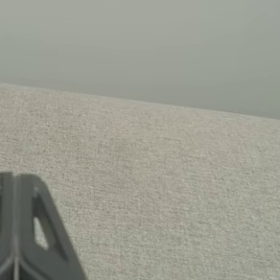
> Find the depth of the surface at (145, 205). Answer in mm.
Maybe 331 millimetres.
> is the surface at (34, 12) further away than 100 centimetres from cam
no
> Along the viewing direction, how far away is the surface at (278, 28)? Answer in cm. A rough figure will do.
It's about 66 centimetres away.
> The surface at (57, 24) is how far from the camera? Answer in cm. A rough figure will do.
I'd say 63 centimetres.
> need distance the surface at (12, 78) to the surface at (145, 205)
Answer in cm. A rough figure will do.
Best guess: 41 centimetres.
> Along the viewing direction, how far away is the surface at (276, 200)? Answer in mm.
376 millimetres, roughly.
